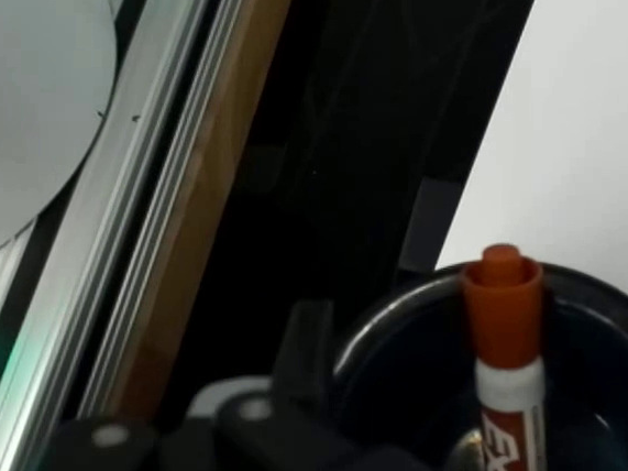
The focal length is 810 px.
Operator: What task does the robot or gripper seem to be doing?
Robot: It seems to be putting a marker into a dark round container or taking it out.
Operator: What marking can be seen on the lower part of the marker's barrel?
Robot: white lettering, partly cut off
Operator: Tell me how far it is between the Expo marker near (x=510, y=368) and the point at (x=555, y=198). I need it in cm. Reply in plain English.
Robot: Estimated: 12.9 centimetres.
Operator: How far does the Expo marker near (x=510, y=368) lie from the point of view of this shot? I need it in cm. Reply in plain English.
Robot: I'd estimate 18.6 centimetres.
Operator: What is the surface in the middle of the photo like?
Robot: dark, nearly black
